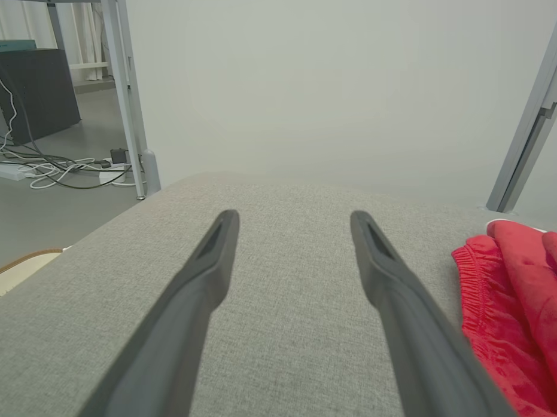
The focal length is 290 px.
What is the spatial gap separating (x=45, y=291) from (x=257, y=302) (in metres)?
0.193

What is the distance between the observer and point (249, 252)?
31.6cm

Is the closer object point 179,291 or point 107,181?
point 179,291

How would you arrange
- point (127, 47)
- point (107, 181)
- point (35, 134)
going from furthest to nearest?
1. point (35, 134)
2. point (107, 181)
3. point (127, 47)

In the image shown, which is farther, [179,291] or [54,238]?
[54,238]

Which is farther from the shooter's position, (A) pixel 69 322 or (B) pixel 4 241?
(B) pixel 4 241

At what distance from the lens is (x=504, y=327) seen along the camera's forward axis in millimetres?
199

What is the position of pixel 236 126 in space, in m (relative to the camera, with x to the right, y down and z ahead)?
(-0.116, -0.230, 0.826)

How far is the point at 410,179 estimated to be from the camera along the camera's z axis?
2.368 ft

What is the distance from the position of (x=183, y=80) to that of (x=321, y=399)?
0.836 m

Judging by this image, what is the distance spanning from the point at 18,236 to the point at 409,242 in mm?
1319

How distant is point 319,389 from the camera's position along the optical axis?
0.195 metres

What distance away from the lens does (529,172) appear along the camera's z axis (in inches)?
24.44

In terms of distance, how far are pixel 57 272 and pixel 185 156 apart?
68.2cm

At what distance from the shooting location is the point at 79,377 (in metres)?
0.207

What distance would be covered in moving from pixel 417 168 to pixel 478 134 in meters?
0.149

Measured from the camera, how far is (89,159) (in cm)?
160.1

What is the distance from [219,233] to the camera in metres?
0.091

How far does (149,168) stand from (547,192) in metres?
1.135

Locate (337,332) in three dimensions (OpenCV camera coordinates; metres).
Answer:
(0.046, 0.097, 0.229)

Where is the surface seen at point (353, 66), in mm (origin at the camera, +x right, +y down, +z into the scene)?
(170, -327, 646)

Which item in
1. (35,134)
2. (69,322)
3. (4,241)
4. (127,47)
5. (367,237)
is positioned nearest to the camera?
(367,237)

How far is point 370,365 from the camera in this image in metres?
0.207
